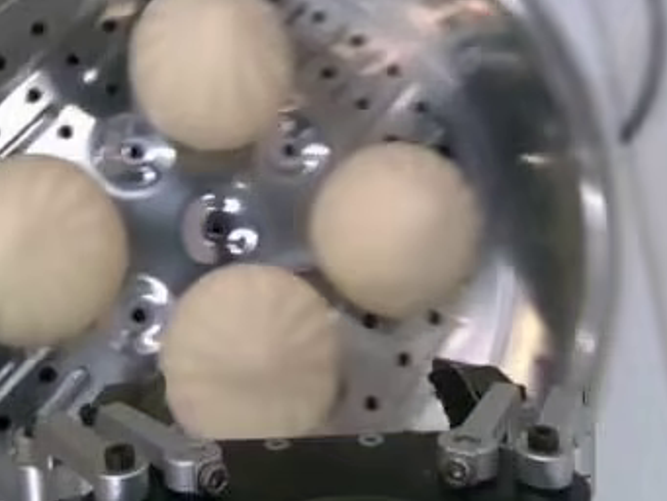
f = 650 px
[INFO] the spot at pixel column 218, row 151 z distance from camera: 28.7 cm.
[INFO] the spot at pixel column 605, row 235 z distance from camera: 25.5 cm.
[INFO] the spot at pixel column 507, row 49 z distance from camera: 27.4 cm.
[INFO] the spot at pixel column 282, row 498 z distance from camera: 14.2 cm.
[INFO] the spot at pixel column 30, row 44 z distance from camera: 27.7 cm.
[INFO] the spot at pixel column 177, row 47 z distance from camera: 25.0 cm.
